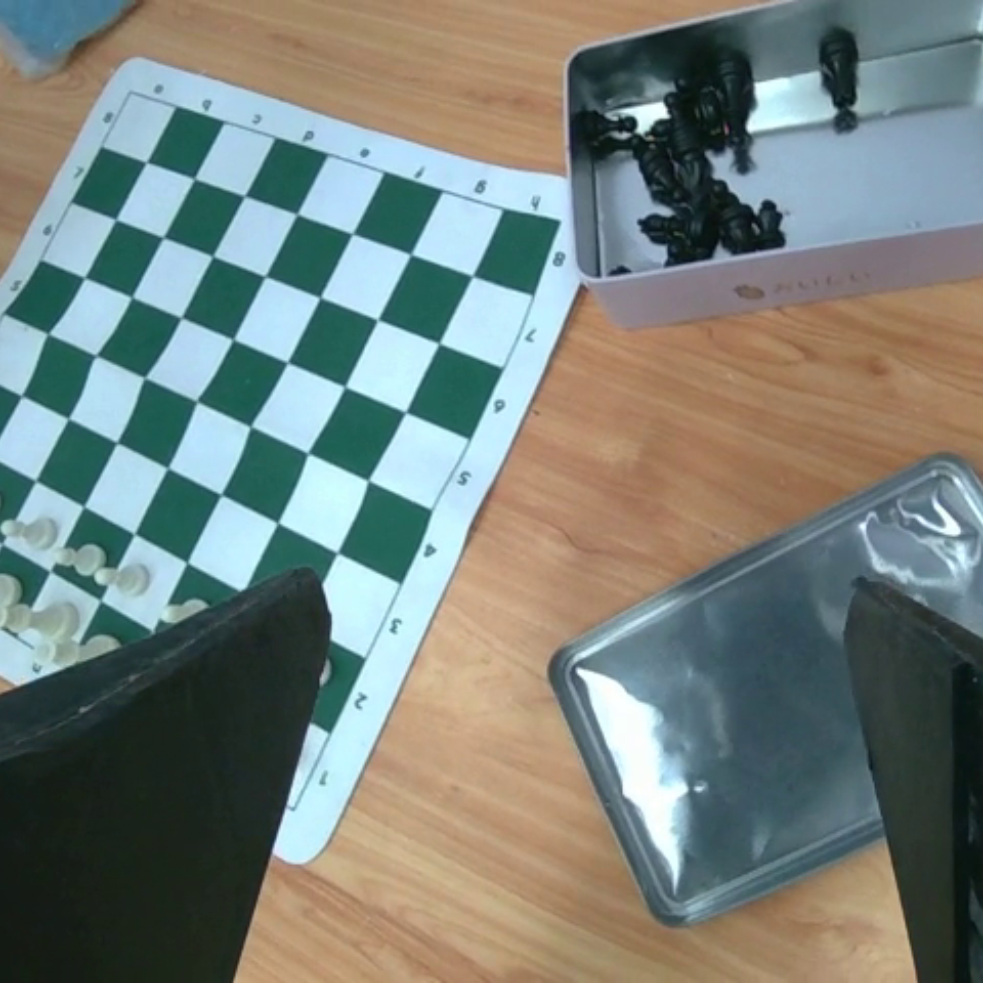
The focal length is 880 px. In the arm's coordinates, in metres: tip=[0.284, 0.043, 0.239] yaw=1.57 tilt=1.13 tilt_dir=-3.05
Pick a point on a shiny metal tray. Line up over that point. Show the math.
Shiny metal tray: pixel (701, 685)
Spot straight below the gripper: (719, 656)
Gap right in the picture ≈ -0.008 m
Gap up in the picture ≈ -0.012 m
Picture right, in the arm's axes = (cos(yaw), sin(yaw)) = (cos(1.57), sin(1.57)) = (0.001, 1.000)
Picture up, in the arm's axes = (-sin(yaw), cos(yaw)) = (-1.000, 0.001)
Move = gap right × picture right + gap up × picture up = -0.008 × (0.001, 1.000) + (-0.012) × (-1.000, 0.001) = (0.012, -0.008) m
New position = tip + move = (0.284, 0.043) + (0.012, -0.008) = (0.296, 0.035) m
Distance to move = √(0.012² + (-0.008)²) = 0.014 m
Lined up before moving (within 0.02 m)? 0.014 < 0.02, so yes
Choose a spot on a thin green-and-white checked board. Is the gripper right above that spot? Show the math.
Thin green-and-white checked board: pixel (273, 312)
Spot straight below the gripper: (719, 656)
Gap right in the picture ≈ -0.225 m
Gap up in the picture ≈ 0.178 m
Picture right, in the arm's axes = (cos(yaw), sin(yaw)) = (cos(1.57), sin(1.57)) = (0.001, 1.000)
Picture up, in the arm's axes = (-sin(yaw), cos(yaw)) = (-1.000, 0.001)
Move = gap right × picture right + gap up × picture up = -0.225 × (0.001, 1.000) + 0.178 × (-1.000, 0.001) = (-0.178, -0.225) m
New position = tip + move = (0.284, 0.043) + (-0.178, -0.225) = (0.106, -0.182) m
Distance to move = √((-0.178)² + (-0.225)²) = 0.287 m
Lined up (within 0.02 m)? 0.287 ≥ 0.02, so no
